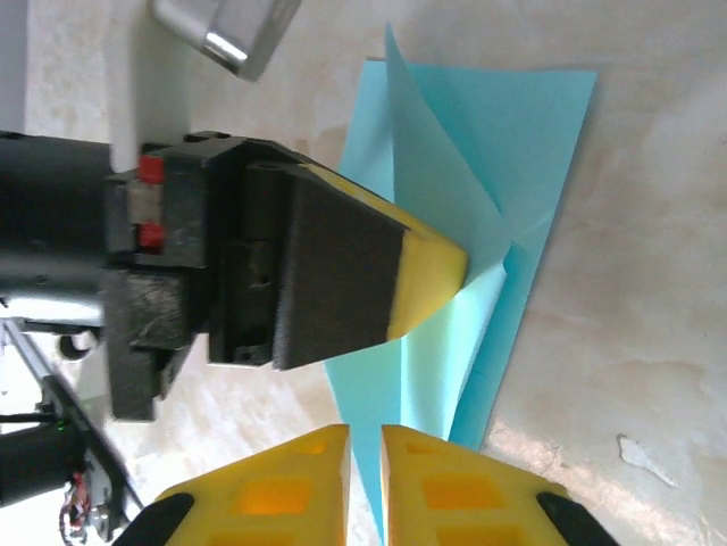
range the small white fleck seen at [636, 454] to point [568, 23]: 12.8 centimeters
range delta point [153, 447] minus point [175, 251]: 23.2 centimeters
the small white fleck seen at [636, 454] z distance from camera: 12.6 centimeters
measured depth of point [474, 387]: 15.8 centimeters
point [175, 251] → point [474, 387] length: 11.0 centimeters
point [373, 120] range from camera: 18.3 centimeters
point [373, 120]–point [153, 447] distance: 28.9 centimeters
